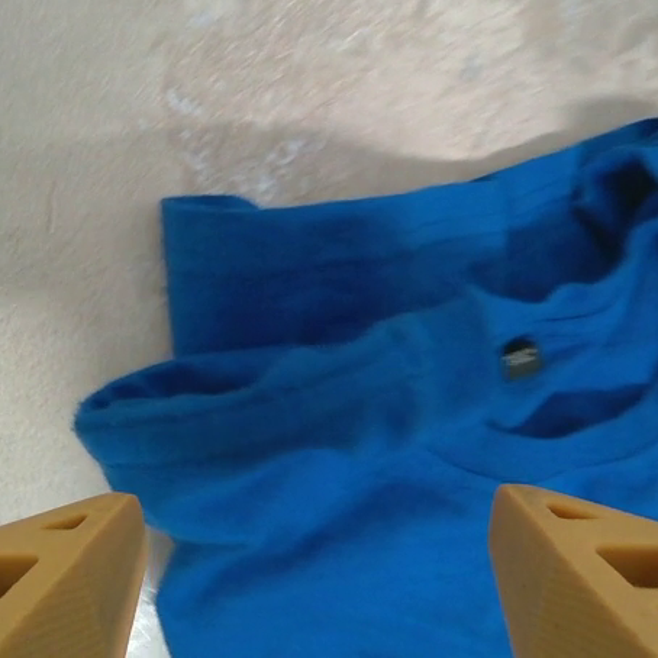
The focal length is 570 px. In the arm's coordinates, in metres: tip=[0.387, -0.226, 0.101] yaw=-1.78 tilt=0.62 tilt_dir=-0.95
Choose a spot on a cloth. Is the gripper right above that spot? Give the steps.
Cloth: at (357, 442)
Spot straight below the gripper: (232, 449)
Offset right in the picture ≈ 0.035 m
Offset up in the picture ≈ -0.002 m
Picture right, in the arm's axes = (cos(yaw), sin(yaw)) = (cos(-1.78), sin(-1.78)) = (-0.208, -0.978)
Picture up, in the arm's axes = (-sin(yaw), cos(yaw)) = (0.978, -0.208)
Move = offset right * picture right + offset up * picture up = 0.035 * (-0.208, -0.978) + (-0.002) * (0.978, -0.208) = (-0.009, -0.034) m
Goal = tip + move = (0.387, -0.226) + (-0.009, -0.034) = (0.378, -0.260) m
Distance to move = sqrt((-0.009)^2 + (-0.034)^2) = 0.035 m
Lined up (within 0.02 m)? 0.035 >= 0.02, so no
